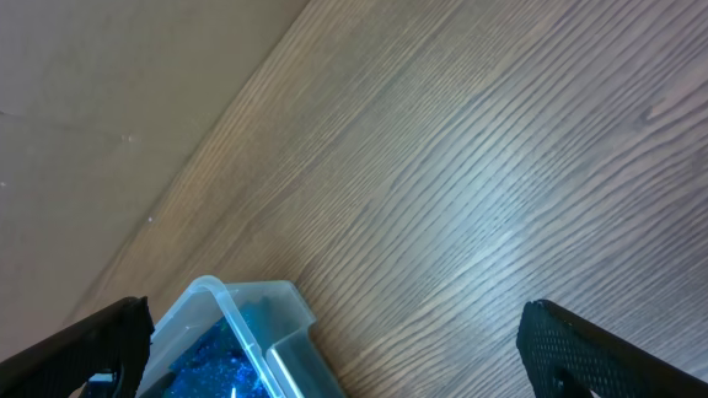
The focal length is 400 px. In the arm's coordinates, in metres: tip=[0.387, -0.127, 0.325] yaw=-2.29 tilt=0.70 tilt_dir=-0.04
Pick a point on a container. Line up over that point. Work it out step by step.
Container: pixel (295, 375)
Spot straight below the gripper: (497, 240)
Offset right in the image ≈ -0.180 m
Offset up in the image ≈ -0.132 m
Image right, in the arm's axes = (cos(yaw), sin(yaw)) = (cos(-2.29), sin(-2.29)) = (-0.659, -0.752)
Image up, in the arm's axes = (-sin(yaw), cos(yaw)) = (0.752, -0.659)
Move = offset right * image right + offset up * image up = -0.180 * (-0.659, -0.752) + (-0.132) * (0.752, -0.659) = (0.019, 0.222) m
New position = tip + move = (0.387, -0.127) + (0.019, 0.222) = (0.406, 0.095) m
Length of the move = sqrt(0.019^2 + 0.222^2) = 0.223 m
Lined up before the move (within 0.02 m)? 0.223 >= 0.02, so no
